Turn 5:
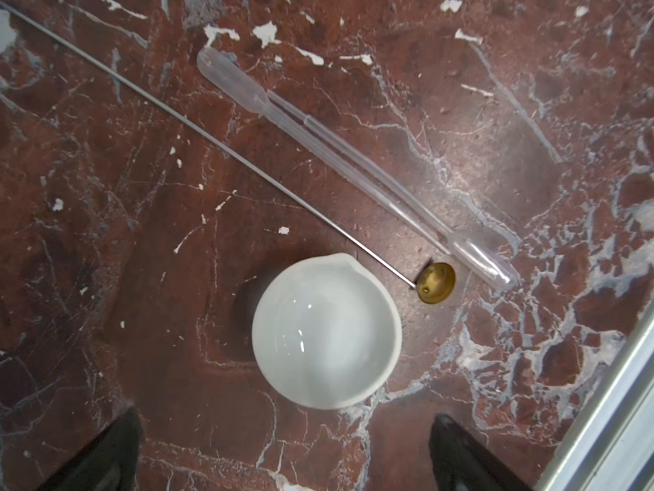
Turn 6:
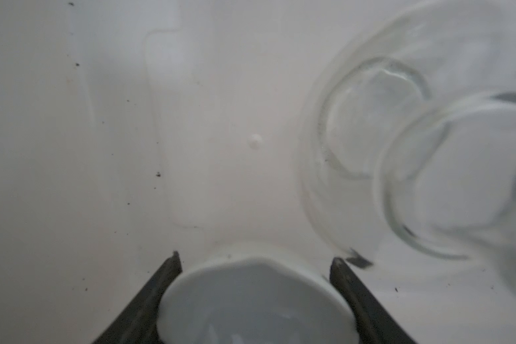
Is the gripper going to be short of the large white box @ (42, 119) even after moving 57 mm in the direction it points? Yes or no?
no
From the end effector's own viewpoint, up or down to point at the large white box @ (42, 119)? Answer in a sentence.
To point straight at the large white box @ (42, 119), the robot's hand shifts in its camera picture up.
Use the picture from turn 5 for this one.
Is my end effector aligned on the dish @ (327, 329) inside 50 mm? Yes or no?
yes
